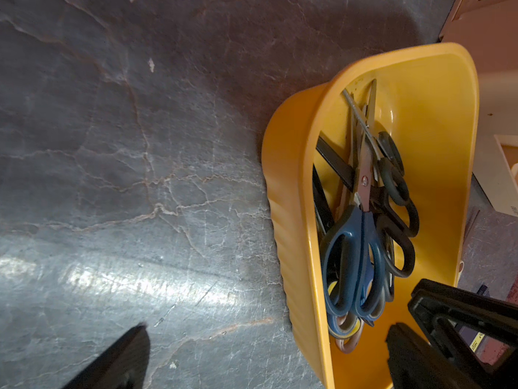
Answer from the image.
how do i move the hand so it points straight at the yellow box at (426, 76), left/right and up/down
right by 0.114 m, up by 0.079 m
What's the along-axis gap between the gripper tips and the yellow box at (426, 76)?
0.132 m
